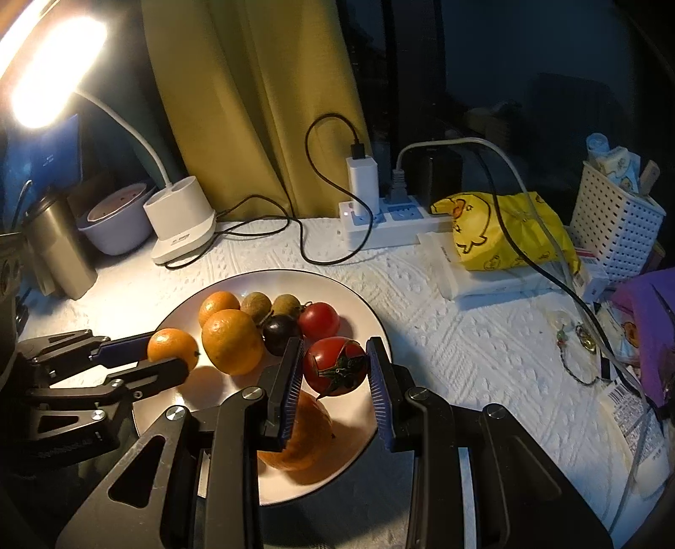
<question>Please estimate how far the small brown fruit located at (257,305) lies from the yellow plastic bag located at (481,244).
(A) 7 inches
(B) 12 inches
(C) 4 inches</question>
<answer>(A) 7 inches</answer>
